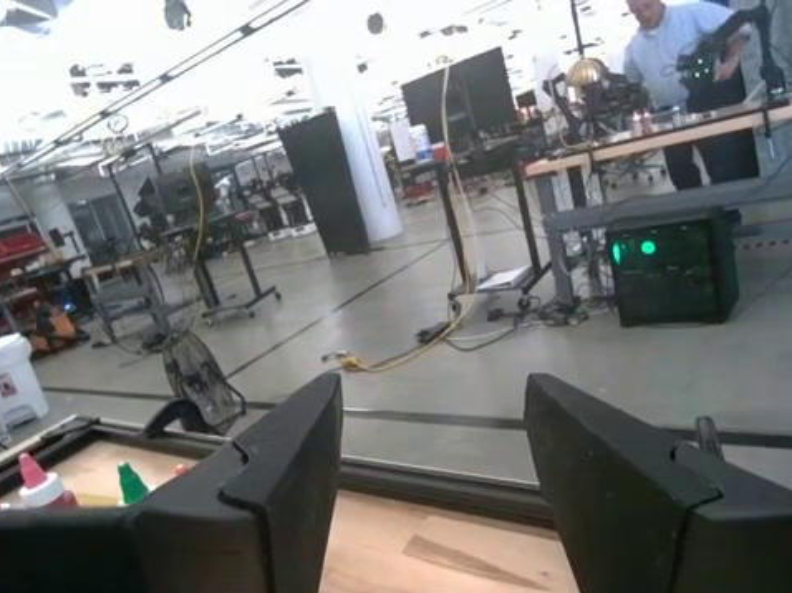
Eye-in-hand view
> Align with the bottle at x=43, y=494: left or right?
left
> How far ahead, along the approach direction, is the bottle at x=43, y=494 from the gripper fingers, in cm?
approximately 22.7 centimeters
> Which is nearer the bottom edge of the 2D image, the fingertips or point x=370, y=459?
point x=370, y=459
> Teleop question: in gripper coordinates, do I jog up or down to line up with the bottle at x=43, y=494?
down
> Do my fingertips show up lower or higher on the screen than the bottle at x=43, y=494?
higher
